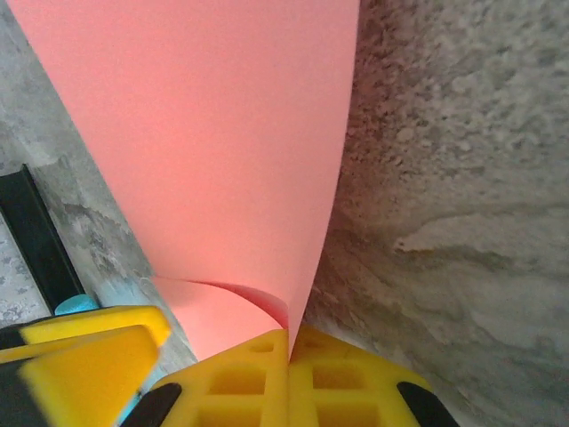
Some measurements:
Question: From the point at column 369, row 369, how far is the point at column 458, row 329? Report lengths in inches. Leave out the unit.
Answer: 0.8

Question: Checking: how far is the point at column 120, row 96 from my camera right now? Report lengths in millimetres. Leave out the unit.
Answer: 126

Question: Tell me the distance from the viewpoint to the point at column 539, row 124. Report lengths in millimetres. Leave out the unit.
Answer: 49

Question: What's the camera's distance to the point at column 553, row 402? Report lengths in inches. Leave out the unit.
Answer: 2.5

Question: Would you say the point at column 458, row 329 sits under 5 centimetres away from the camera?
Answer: no

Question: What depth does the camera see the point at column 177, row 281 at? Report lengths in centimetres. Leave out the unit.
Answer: 16.3

